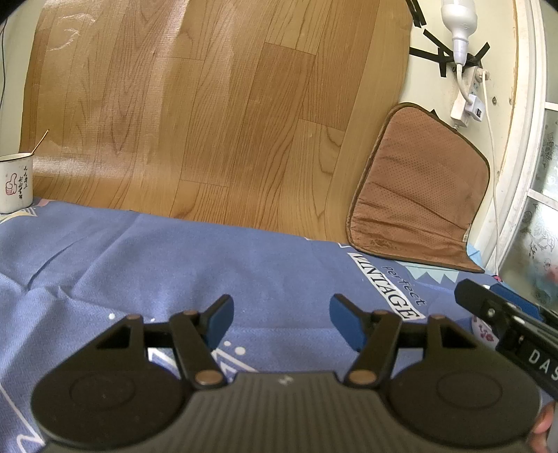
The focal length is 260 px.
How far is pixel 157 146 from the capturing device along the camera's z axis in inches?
15.13

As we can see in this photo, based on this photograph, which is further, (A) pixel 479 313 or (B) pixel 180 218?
(B) pixel 180 218

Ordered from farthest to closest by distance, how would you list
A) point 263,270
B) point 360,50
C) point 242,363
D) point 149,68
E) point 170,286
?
point 360,50 > point 149,68 > point 263,270 > point 170,286 > point 242,363

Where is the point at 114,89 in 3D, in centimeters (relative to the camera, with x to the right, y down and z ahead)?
(-29.7, -25.9, 32.0)

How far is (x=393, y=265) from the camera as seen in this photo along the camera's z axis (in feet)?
1.268

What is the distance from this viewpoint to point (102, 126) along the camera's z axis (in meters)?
0.343

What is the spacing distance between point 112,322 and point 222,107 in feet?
1.172

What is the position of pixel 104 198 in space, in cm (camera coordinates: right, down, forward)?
(-30.3, -6.7, 35.3)

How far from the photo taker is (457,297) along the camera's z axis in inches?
5.55

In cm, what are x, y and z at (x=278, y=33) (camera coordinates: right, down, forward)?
(-1.1, -34.0, 33.0)

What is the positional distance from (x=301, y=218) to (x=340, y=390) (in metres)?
0.414

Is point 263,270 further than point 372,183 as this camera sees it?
No

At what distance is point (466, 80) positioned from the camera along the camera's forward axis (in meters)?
0.372

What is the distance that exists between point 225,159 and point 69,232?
0.900ft

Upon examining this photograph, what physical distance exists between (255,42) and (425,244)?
0.516 meters

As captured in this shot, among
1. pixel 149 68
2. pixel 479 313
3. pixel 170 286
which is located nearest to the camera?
pixel 479 313

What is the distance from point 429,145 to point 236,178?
0.384 meters

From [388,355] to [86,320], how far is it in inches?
7.80

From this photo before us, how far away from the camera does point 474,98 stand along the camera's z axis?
1.171 feet

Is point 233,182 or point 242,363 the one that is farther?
point 233,182

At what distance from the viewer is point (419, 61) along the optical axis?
0.383m

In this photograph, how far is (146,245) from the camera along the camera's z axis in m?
0.269

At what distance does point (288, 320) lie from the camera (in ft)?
0.708
